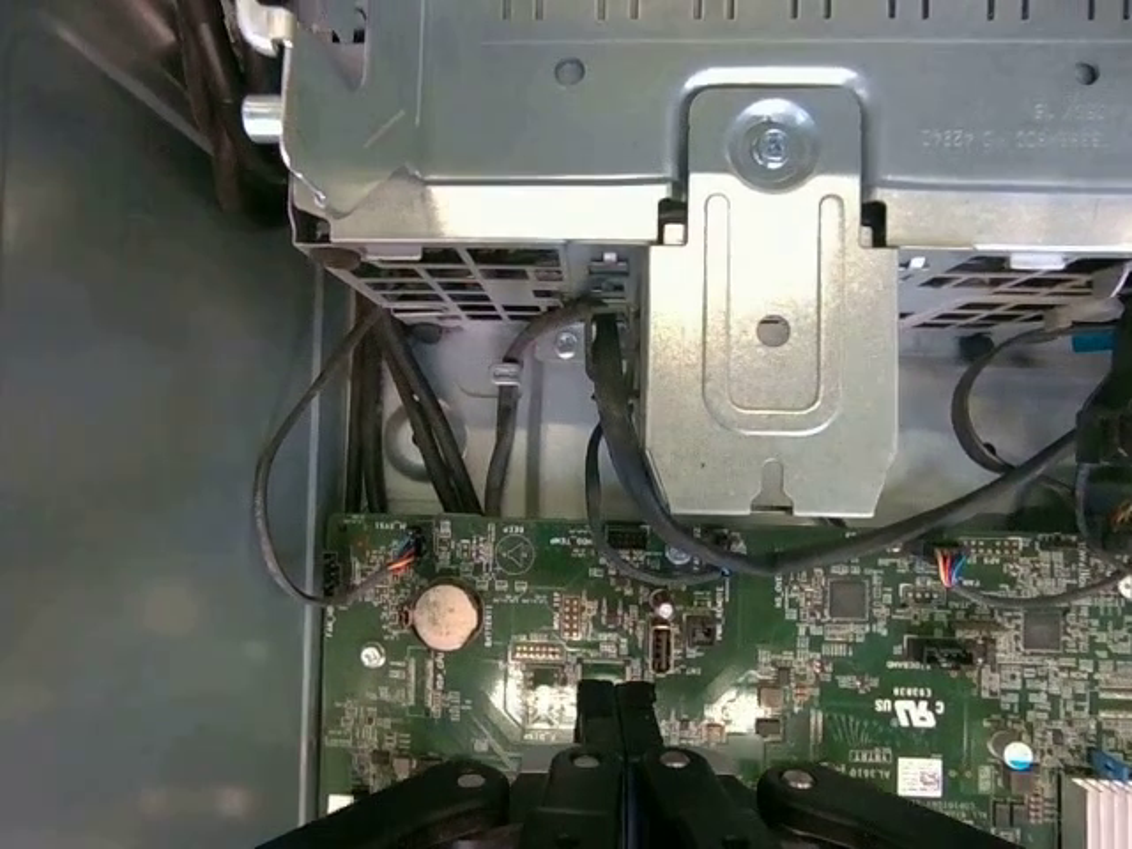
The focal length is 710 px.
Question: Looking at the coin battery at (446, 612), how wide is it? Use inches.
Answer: To fit around the coin battery at (446, 612), the fingers should spread 0.8 in.

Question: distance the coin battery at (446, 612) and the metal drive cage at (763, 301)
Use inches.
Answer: Going straight from the coin battery at (446, 612) to the metal drive cage at (763, 301) covers 5.2 in.

